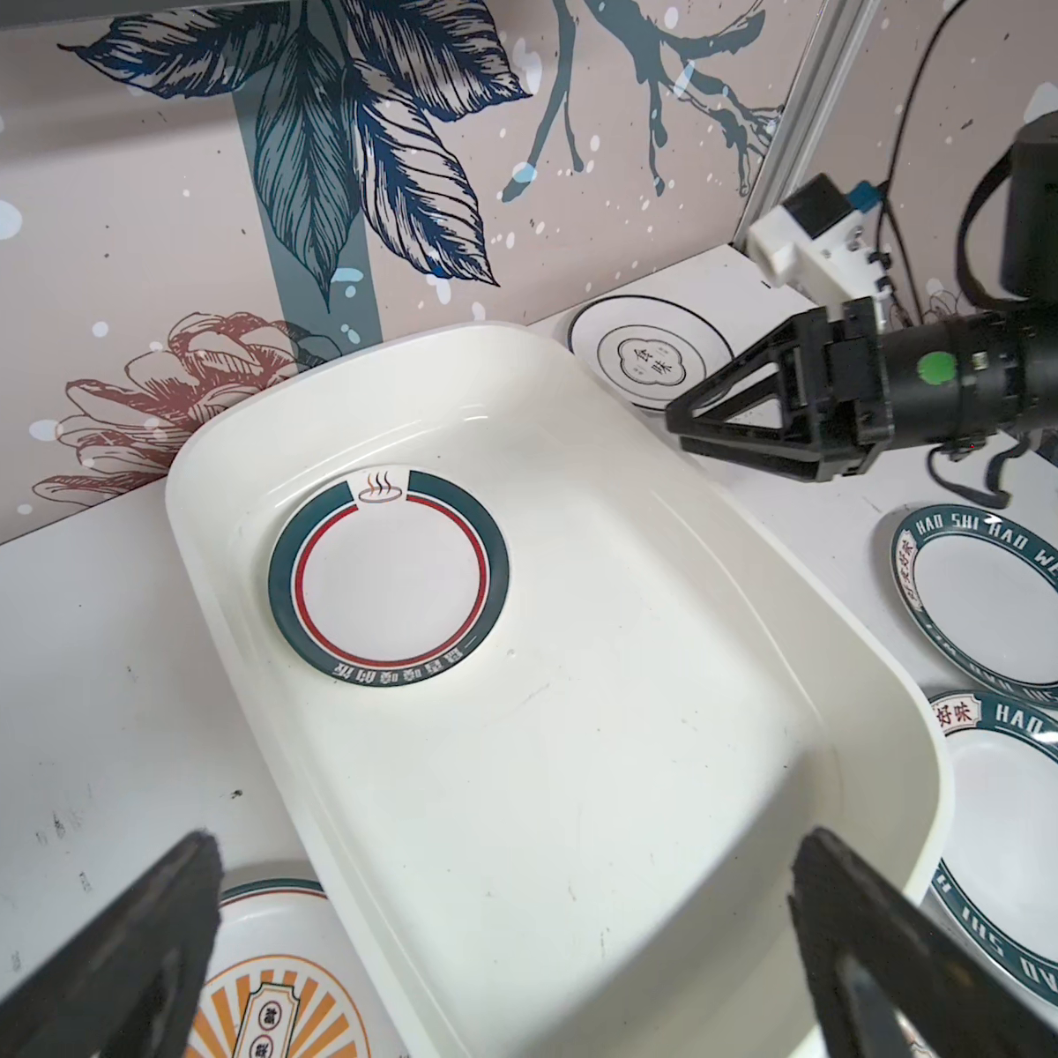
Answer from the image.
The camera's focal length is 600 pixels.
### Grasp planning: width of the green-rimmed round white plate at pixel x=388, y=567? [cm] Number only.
17.8

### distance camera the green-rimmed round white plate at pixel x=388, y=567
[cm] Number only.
44.5

